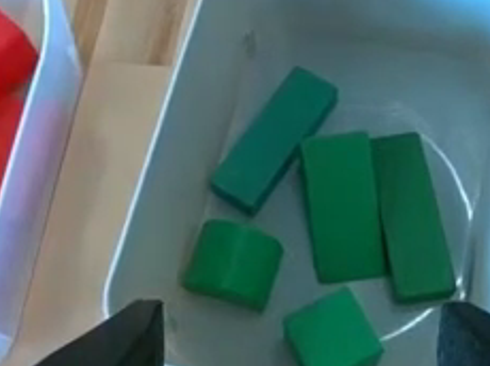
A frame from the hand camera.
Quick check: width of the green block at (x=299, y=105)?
0.025 metres
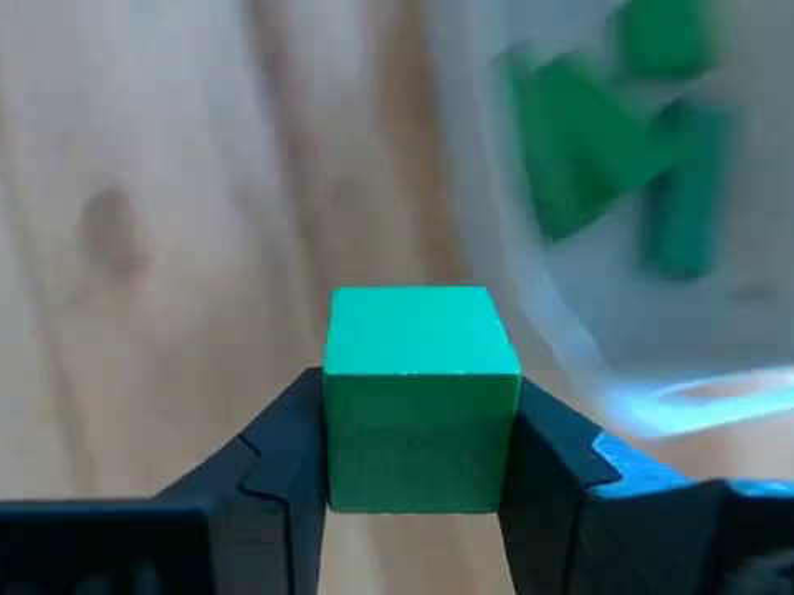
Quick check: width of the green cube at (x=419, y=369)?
0.029 metres
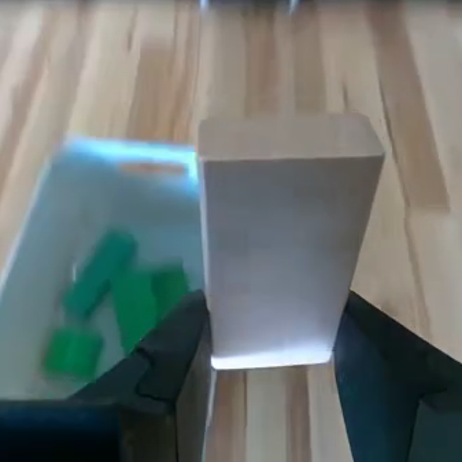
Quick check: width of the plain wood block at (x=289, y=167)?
0.029 metres
